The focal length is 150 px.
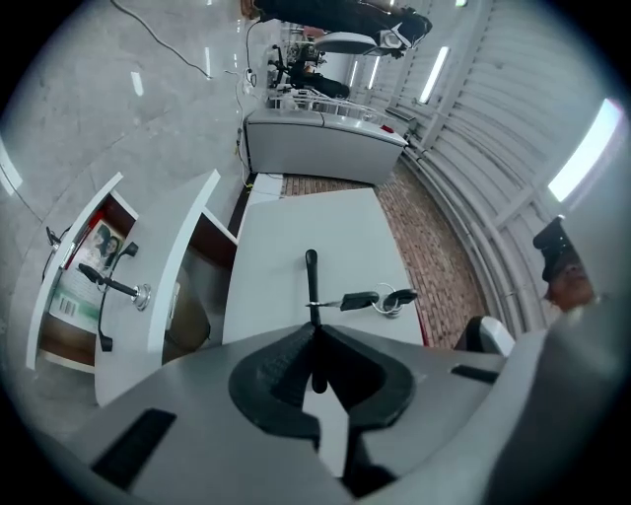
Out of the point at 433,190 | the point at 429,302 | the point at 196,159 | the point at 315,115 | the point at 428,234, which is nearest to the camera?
the point at 196,159

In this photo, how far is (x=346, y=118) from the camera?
1201mm

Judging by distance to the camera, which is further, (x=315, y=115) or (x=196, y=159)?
(x=315, y=115)

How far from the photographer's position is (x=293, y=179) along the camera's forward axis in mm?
1477

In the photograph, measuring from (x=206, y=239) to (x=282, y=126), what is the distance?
129.3 cm

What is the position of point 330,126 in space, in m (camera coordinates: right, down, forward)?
(0.138, -1.053, 1.039)

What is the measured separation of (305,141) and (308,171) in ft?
1.009

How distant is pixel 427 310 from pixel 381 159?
4.705ft

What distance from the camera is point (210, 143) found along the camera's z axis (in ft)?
1.991

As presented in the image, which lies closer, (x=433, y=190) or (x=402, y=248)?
(x=402, y=248)

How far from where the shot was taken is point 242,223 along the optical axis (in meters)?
1.011

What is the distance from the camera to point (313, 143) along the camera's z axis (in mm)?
1167

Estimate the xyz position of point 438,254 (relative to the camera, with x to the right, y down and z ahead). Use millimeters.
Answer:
(1225, 40, 1223)

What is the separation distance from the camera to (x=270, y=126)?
100.8 cm

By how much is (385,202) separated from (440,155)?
1930mm

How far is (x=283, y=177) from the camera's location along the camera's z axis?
1475mm

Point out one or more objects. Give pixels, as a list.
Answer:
- magazine (77, 300)
- key (360, 300)

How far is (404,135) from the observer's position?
90.04 inches
